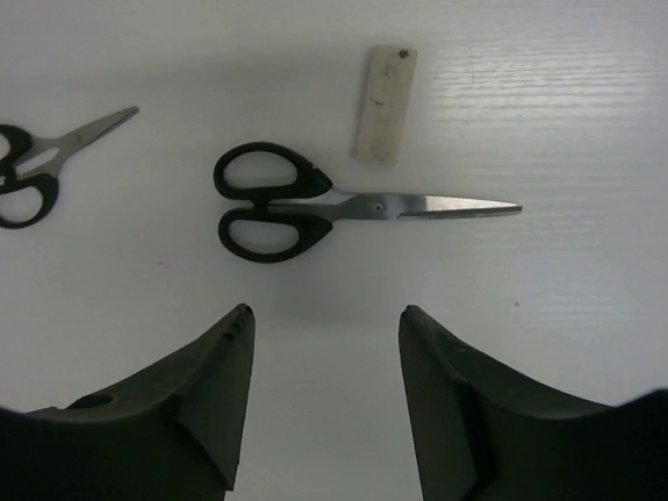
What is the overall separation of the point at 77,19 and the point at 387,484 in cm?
32.3

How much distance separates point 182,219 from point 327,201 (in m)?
0.083

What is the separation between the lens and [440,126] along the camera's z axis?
8.71 inches

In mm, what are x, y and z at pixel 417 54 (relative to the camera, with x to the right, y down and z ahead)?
(39, -92, 212)

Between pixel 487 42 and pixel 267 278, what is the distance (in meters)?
0.164

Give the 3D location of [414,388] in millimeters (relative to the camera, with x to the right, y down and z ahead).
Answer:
(21, 35, 118)

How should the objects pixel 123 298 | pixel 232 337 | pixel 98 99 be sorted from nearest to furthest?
1. pixel 232 337
2. pixel 98 99
3. pixel 123 298

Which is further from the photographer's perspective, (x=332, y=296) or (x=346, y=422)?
(x=346, y=422)

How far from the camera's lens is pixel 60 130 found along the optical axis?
0.813ft

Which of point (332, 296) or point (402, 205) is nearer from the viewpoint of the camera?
point (402, 205)

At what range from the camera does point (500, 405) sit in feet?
0.223

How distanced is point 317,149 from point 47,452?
0.202 m

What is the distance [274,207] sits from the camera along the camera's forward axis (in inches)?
9.47

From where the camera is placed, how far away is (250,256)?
0.250 m

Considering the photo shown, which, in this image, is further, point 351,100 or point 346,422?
point 346,422

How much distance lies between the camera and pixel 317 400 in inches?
11.13

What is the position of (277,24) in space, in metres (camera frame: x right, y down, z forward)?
(-0.027, -0.108, 0.216)

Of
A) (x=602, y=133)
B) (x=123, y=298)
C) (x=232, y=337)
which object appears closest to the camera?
(x=232, y=337)

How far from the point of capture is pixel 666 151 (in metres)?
0.211

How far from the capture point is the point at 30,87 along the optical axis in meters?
0.242

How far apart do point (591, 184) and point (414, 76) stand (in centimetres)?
10.1

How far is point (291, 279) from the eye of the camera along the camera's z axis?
0.848ft

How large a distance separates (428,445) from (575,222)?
0.169 metres
